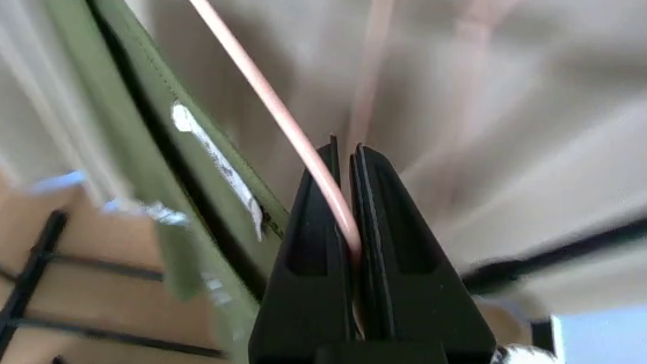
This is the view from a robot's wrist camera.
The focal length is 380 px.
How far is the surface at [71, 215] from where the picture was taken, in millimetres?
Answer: ~993mm
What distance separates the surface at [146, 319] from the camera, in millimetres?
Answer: ~953mm
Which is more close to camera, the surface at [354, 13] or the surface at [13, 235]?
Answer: The surface at [354, 13]
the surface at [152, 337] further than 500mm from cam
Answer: Yes
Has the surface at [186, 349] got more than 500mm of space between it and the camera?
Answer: Yes
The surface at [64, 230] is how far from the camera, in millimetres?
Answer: ~976mm
